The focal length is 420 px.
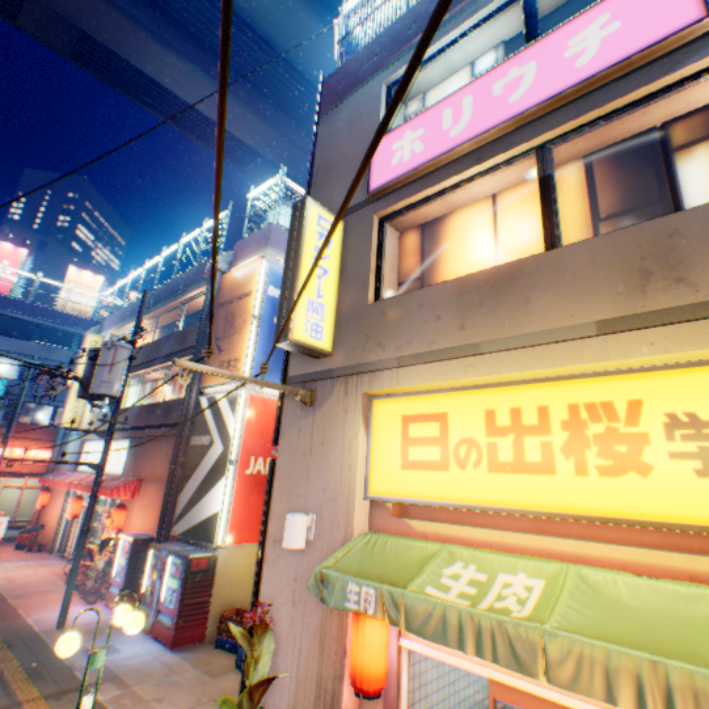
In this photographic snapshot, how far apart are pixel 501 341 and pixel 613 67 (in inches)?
131

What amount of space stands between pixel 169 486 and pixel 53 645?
460cm

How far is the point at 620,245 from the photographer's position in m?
4.12

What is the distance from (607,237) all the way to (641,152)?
1536mm

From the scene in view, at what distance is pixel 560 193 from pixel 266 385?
15.9 feet

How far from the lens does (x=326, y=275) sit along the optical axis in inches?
272

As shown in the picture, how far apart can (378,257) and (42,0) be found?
24325mm

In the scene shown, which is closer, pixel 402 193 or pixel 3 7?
pixel 402 193

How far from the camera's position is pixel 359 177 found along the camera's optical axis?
6.48 ft

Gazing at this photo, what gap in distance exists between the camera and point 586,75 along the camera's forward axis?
4.67 meters

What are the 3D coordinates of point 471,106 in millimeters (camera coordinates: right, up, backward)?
(1686, 3588, -5813)

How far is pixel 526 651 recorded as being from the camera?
10.6 feet

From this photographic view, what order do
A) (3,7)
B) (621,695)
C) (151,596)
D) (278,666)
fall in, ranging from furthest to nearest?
(3,7) > (151,596) > (278,666) > (621,695)

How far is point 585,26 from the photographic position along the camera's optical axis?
190 inches

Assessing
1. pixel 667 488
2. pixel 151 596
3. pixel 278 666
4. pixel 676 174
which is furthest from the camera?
pixel 151 596

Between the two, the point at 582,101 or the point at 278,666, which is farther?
the point at 278,666

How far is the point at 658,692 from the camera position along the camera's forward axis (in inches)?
106

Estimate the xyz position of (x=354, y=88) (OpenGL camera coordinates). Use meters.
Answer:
(0.00, 5.56, -8.44)

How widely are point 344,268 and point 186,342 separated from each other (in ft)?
39.8

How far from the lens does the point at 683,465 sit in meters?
3.49

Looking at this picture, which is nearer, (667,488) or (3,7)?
(667,488)

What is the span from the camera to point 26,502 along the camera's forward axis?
34.5 metres

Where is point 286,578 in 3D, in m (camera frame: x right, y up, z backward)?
(-0.96, -3.18, -6.21)
